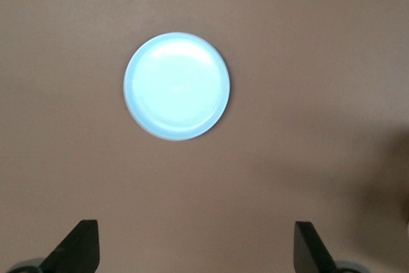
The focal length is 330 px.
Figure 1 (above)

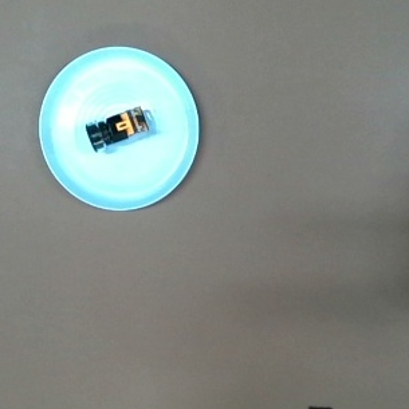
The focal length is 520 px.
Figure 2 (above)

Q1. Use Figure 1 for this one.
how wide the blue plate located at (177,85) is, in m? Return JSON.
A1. {"value_m": 0.187}

